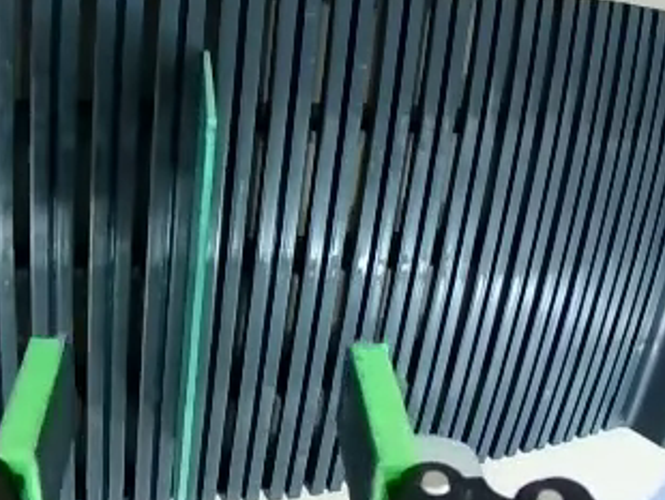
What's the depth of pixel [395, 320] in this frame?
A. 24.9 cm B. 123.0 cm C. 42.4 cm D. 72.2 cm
A
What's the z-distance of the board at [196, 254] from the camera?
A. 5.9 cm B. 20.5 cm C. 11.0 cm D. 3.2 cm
B
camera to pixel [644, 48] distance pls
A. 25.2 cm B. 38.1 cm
A
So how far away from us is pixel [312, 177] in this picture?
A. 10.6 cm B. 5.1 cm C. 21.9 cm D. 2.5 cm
C
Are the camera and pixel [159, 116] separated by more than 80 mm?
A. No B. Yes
B
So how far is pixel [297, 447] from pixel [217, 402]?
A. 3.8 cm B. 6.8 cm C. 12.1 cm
A
